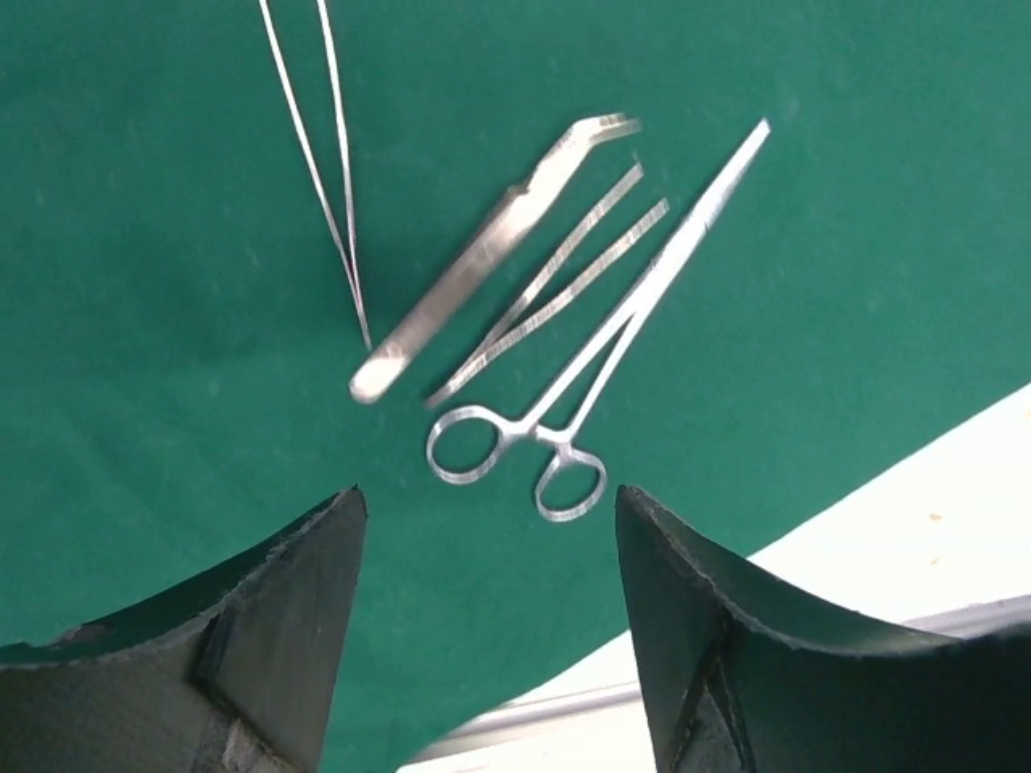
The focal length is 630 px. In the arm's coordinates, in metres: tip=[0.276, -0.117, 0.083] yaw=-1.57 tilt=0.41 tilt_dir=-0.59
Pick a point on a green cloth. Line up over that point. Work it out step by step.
Green cloth: pixel (846, 318)
Spot straight below the gripper: (448, 366)
Error right in the image ≈ 0.157 m
Error up in the image ≈ 0.003 m
Image right, in the arm's axes = (cos(yaw), sin(yaw)) = (cos(-1.57), sin(-1.57)) = (0.001, -1.000)
Image up, in the arm's axes = (-sin(yaw), cos(yaw)) = (1.000, 0.001)
Move = error right * image right + error up * image up = 0.157 * (0.001, -1.000) + 0.003 * (1.000, 0.001) = (0.003, -0.157) m
Goal = tip + move = (0.276, -0.117) + (0.003, -0.157) = (0.279, -0.274) m
Length of the move = sqrt(0.003^2 + (-0.157)^2) = 0.157 m
Lined up to begin with (within 0.02 m)? 0.157 >= 0.02, so no
